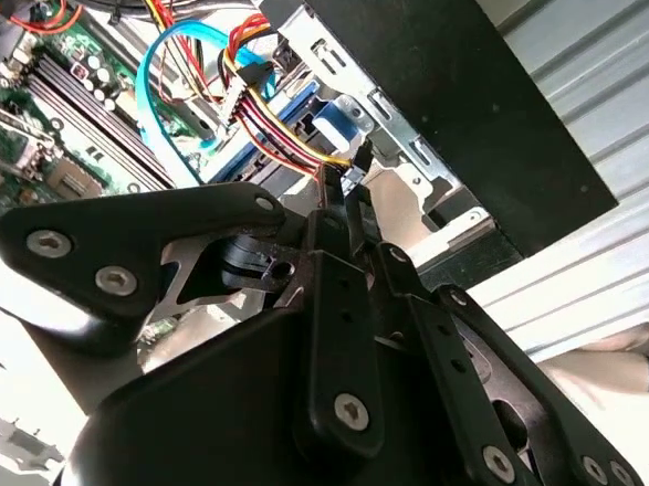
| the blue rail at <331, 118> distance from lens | 0.156 m. |
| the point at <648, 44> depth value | 0.272 m. |
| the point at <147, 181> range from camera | 0.346 m. |
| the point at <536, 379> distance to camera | 0.103 m. |
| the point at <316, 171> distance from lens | 0.166 m. |
